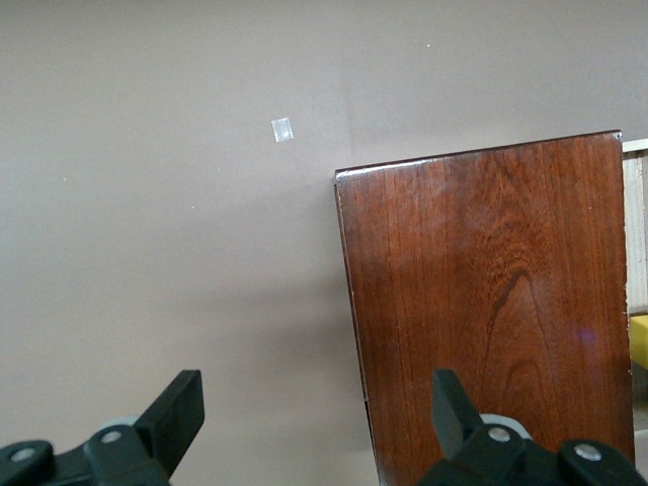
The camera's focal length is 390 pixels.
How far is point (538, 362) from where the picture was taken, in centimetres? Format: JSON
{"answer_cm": 37.1}

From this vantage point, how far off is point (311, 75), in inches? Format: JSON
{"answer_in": 20.9}

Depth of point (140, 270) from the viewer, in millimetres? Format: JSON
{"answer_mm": 565}

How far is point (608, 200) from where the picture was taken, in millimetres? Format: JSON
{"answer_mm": 351}

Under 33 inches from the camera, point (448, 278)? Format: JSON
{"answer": true}

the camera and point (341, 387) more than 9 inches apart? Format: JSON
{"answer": true}

